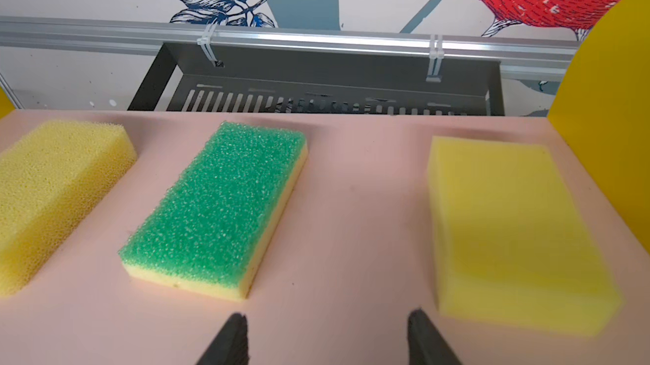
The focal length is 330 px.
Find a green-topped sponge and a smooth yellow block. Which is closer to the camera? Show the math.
Green-topped sponge: at (214, 204), depth ≈ 19.3 cm
Smooth yellow block: at (516, 234), depth ≈ 16.2 cm
Comparison: 16.2 < 19.3
Answer: smooth yellow block
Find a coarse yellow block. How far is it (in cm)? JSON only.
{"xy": [4, 204], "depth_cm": 19.0}
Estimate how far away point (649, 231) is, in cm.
18.5
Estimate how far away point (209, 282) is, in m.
0.16
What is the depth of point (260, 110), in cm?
42.5
